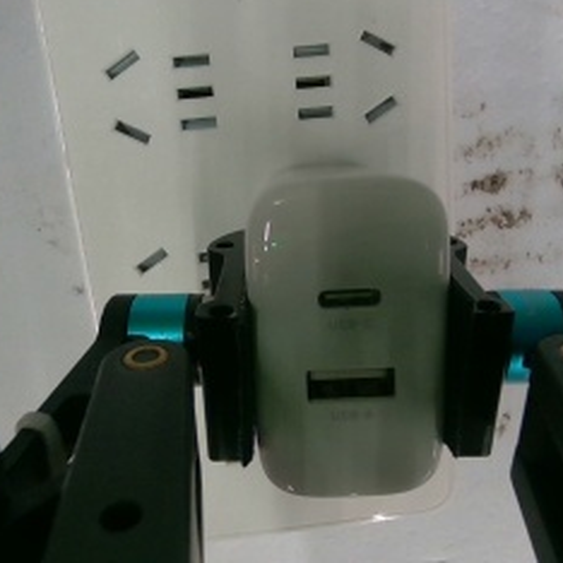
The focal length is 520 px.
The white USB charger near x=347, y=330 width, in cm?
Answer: About 3.1cm.
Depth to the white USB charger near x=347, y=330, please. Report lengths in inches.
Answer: Approximately 3.4in.
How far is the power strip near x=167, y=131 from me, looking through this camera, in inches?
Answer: Roughly 4.4in from the viewpoint.
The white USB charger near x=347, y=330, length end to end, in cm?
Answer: That's around 5.5cm.
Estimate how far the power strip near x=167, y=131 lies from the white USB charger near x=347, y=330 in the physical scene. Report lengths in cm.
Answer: About 5.9cm, straight-line.
